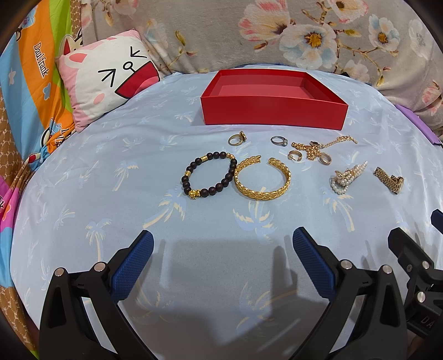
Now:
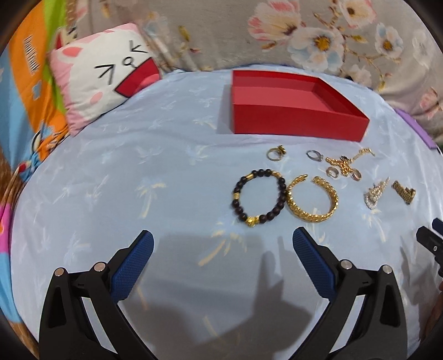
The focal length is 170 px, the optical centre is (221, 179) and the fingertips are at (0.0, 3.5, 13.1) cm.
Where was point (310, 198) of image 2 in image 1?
[262, 178]
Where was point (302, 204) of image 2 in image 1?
[249, 183]
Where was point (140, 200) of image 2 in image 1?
[116, 179]
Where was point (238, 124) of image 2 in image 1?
[207, 116]
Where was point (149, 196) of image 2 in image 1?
[123, 175]
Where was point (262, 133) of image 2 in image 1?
[232, 123]
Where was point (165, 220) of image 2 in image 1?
[129, 192]
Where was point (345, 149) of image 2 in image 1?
[320, 136]
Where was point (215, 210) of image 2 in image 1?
[168, 185]
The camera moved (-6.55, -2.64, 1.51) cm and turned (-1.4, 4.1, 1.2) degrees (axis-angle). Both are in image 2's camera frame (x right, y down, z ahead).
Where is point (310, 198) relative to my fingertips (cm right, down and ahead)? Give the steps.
Same point in image 1: (262, 178)
Lens distortion: too large to triangulate
Depth by eye: about 16.3 cm
Right of the camera: about 9.5 cm
Down from the camera: about 2.0 cm
From the fingertips = (right, down, depth) - fingertips = (9.5, 2.0, 16.3) - (0.0, 3.5, 13.1) = (9.5, -1.5, 3.2) cm
Would the fingertips close on that exact spot? no
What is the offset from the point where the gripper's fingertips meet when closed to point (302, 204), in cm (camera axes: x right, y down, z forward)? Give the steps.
Same point in image 1: (249, 183)
Lens distortion: too large to triangulate
Depth by eye: about 15.9 cm
Right of the camera: about 8.3 cm
Down from the camera: about 2.5 cm
From the fingertips = (right, down, depth) - fingertips = (8.3, 2.5, 15.9) - (0.0, 3.5, 13.1) = (8.3, -1.0, 2.8) cm
Would the fingertips close on that exact spot? no
